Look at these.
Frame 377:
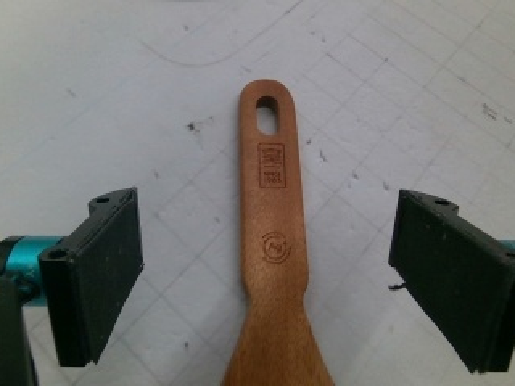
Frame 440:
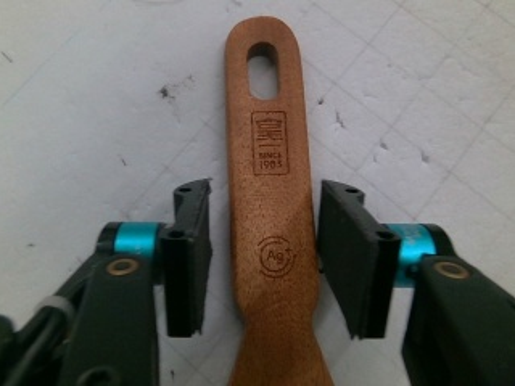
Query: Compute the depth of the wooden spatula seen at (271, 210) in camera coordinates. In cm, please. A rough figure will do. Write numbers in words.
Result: Ten centimetres
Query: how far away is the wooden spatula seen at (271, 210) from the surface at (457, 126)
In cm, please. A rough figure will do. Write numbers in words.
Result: Seven centimetres
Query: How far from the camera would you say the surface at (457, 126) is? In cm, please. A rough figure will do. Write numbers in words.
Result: Twelve centimetres
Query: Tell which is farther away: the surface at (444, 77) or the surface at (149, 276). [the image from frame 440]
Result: The surface at (444, 77)
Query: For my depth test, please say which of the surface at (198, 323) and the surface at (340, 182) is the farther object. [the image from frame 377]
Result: The surface at (340, 182)
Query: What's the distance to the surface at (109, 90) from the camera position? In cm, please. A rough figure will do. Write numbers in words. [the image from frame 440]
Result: Twelve centimetres
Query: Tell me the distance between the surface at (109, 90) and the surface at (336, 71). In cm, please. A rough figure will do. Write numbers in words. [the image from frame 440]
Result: Eight centimetres
